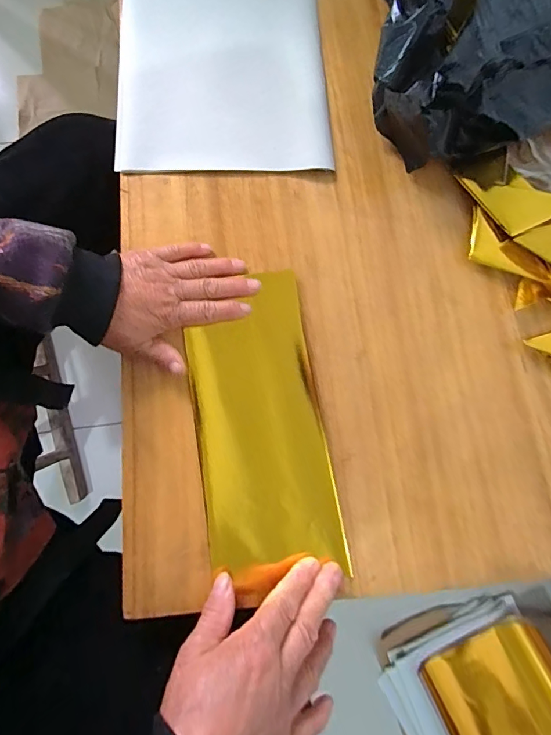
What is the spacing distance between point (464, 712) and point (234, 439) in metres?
0.729

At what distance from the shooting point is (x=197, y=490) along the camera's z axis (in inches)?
15.63

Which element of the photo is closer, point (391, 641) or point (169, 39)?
point (169, 39)

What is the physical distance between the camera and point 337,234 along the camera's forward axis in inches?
16.38

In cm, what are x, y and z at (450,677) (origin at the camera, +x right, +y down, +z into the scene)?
(25.0, 43.7, 89.6)

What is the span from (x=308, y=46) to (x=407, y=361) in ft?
1.147

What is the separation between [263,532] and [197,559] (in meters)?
0.056

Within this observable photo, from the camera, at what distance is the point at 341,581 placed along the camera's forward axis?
16.30 inches

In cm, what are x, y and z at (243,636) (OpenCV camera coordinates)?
(-2.9, 16.5, 35.8)

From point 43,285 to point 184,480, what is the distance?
20.0 cm

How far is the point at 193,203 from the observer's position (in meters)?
0.387

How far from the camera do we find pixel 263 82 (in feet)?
1.320

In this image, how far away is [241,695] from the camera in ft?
1.109

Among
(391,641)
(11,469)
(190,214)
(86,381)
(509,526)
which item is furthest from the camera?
(391,641)

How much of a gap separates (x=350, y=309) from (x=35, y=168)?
341 mm

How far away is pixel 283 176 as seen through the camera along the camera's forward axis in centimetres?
40.4

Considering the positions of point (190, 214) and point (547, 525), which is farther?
point (547, 525)

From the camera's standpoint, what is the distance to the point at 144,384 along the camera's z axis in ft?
1.255

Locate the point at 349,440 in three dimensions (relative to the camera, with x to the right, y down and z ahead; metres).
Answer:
(0.056, 0.048, 0.417)

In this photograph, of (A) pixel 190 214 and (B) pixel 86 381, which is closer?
(A) pixel 190 214

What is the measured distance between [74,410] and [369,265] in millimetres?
620

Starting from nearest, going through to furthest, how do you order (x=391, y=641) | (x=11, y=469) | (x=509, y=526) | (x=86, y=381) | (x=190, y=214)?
1. (x=11, y=469)
2. (x=190, y=214)
3. (x=509, y=526)
4. (x=86, y=381)
5. (x=391, y=641)

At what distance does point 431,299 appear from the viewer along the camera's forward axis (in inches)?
17.13
